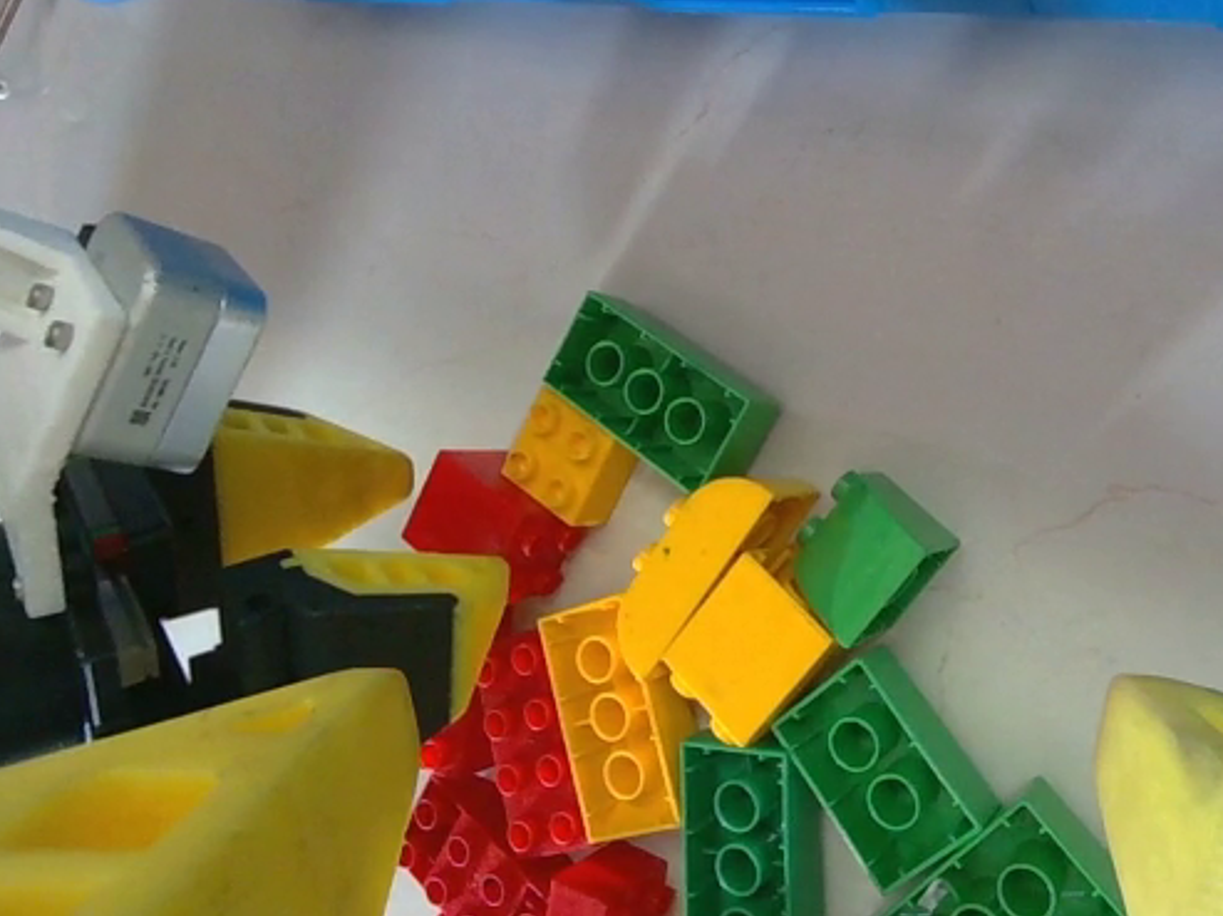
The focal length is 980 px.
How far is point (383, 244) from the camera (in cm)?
35.9
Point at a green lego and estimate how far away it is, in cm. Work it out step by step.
Pixel: (646, 383)
Edge pixels: (569, 335), (753, 461)
Span in the image = √((753 − 569)² + (461 − 335)²) = 223 px
True span ≈ 6.7 cm
Depth = focal length × true span / span in the image = 980 × 6.7 / 223 = 29.4 cm
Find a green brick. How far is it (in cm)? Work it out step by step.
Pixel: (752, 817)
Edge pixels: (685, 850), (819, 850)
Span in the image = 819 − 685 = 134 px
True span ≈ 3.5 cm
Depth = focal length × true span / span in the image = 980 × 3.5 / 134 = 25.6 cm
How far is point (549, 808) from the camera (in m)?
0.283
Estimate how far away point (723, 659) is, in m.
0.247
